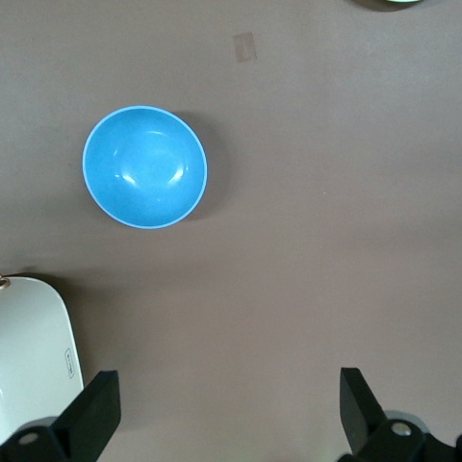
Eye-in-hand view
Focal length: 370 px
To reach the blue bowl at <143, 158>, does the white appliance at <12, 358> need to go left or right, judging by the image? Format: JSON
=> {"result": "right"}
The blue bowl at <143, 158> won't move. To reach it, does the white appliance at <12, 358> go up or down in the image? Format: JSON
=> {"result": "up"}
